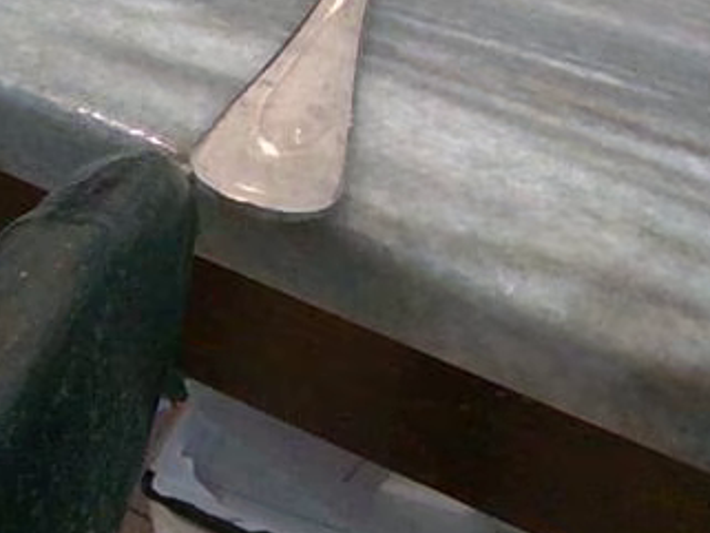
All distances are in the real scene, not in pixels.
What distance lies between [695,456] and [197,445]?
1.795 feet

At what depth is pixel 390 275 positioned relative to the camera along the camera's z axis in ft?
0.40

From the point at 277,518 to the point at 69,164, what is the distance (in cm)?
51.7

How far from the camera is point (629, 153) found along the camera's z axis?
141mm

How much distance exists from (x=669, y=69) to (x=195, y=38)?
3.53 inches

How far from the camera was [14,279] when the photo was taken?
72mm

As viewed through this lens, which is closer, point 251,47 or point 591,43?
point 251,47

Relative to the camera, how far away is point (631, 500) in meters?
0.13

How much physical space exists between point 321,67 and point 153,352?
0.07 meters

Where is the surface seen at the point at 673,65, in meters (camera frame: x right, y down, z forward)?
(0.062, -0.039, 0.169)

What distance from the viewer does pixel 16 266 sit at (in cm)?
7.4

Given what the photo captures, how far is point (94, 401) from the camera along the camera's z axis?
0.246 feet

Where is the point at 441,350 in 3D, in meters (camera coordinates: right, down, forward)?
(0.012, 0.011, 0.125)

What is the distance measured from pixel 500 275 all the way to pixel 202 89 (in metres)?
0.05

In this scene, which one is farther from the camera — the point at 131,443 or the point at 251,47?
the point at 251,47

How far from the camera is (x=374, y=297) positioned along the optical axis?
0.409 ft

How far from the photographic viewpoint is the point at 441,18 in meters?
0.16

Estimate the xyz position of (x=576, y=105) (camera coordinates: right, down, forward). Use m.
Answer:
(0.037, -0.027, 0.149)

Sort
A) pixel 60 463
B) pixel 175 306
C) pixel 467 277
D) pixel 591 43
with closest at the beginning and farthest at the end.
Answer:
pixel 60 463, pixel 175 306, pixel 467 277, pixel 591 43

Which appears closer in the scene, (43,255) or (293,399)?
(43,255)

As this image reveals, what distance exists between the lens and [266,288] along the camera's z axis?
5.09 inches

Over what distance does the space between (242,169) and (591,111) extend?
63mm

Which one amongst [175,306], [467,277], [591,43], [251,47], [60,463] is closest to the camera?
[60,463]
